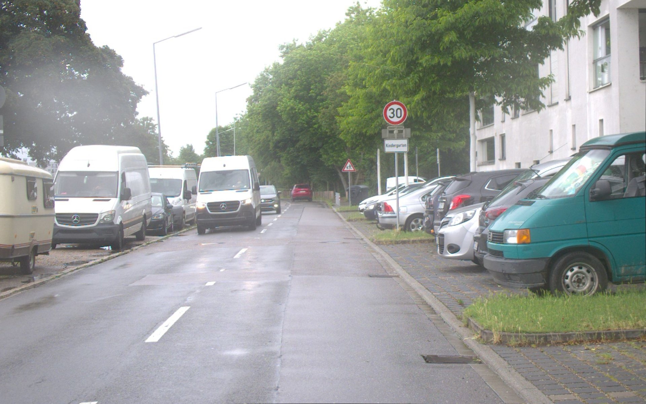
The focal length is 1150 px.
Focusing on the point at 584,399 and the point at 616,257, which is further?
the point at 616,257

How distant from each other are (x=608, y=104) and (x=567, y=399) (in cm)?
3221

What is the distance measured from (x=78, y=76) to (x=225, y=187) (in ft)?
82.6

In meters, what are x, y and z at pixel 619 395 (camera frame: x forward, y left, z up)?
(7.85, -2.04, -1.34)

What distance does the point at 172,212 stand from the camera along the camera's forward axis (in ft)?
128

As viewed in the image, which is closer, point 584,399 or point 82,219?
point 584,399

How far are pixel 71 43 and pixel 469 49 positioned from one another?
4323 cm

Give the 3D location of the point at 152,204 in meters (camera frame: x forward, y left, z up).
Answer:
(34.16, 4.99, -0.19)

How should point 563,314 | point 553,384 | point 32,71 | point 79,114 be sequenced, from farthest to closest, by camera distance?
point 79,114 → point 32,71 → point 563,314 → point 553,384

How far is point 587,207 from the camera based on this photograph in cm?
1279

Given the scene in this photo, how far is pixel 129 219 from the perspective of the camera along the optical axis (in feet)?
99.2

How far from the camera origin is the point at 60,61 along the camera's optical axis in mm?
61789

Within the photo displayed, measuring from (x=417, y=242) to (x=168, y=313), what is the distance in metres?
14.0

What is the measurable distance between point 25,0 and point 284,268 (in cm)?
4507

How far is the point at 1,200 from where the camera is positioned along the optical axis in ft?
63.8

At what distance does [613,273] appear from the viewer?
12.8m

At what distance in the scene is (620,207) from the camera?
41.9ft

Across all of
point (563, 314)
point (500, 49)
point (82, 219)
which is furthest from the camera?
point (82, 219)

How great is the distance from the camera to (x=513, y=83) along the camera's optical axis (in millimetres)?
27868

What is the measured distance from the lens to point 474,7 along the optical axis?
86.9 feet

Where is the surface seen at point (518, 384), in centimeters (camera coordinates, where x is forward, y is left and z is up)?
(848, -146, -136)

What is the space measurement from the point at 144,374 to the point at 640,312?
16.0 feet

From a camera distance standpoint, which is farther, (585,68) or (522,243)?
(585,68)
